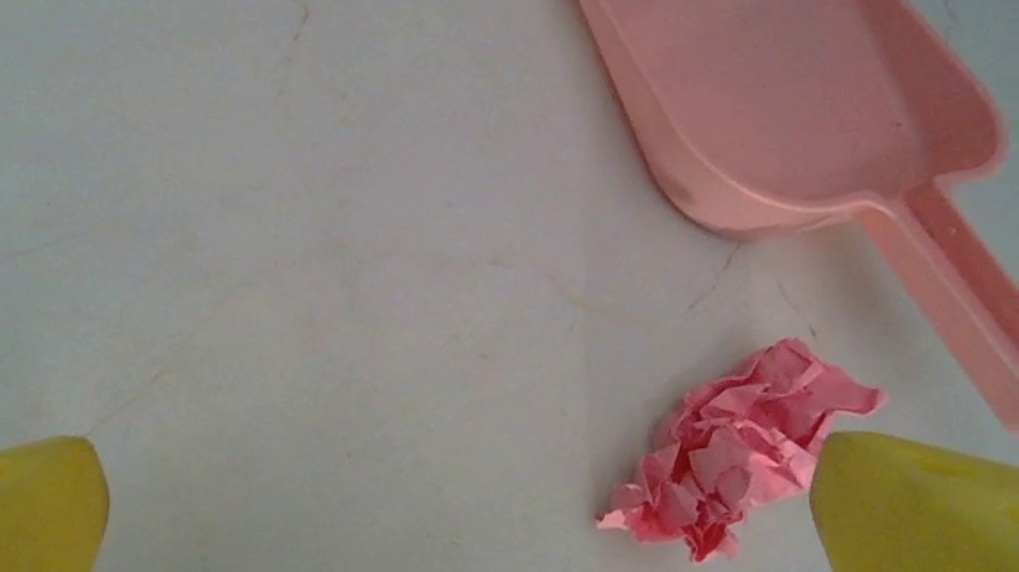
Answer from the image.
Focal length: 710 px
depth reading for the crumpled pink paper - 0.188 m
